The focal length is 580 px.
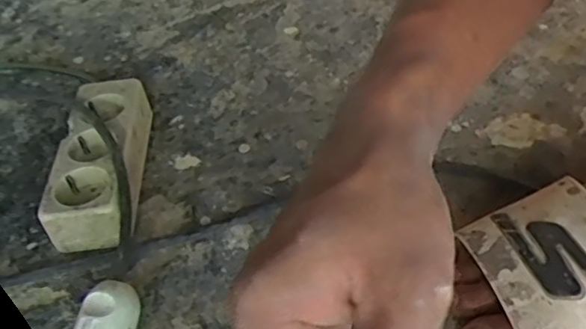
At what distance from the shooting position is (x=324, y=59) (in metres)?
0.566

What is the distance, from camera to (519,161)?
17.91 inches

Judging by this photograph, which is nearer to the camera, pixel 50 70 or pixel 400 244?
pixel 400 244

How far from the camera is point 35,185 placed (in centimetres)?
47.7

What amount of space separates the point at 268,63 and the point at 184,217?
0.657 ft

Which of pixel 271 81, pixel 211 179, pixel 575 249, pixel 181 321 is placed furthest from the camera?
pixel 271 81

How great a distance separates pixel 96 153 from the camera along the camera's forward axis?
47.1 centimetres

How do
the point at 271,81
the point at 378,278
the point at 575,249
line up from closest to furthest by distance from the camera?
the point at 378,278, the point at 575,249, the point at 271,81

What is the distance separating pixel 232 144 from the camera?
1.618 ft

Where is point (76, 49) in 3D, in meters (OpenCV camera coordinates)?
(-0.229, -0.121, 0.618)

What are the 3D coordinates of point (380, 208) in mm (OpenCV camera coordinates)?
(29, 14, 191)

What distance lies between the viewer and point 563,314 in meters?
0.316

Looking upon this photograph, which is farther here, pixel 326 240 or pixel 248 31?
pixel 248 31

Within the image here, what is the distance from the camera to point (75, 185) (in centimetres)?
43.2

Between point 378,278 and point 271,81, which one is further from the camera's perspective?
point 271,81

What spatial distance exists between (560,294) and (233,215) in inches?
8.87

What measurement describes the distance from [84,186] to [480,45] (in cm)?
30.7

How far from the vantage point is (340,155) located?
8.26 inches

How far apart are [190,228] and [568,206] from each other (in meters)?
0.254

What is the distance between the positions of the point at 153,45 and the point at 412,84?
43.9cm

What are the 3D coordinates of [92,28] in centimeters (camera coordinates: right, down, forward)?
(-21.8, -14.8, 63.4)

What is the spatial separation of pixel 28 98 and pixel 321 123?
28.2 centimetres

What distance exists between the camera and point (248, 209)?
1.428 feet
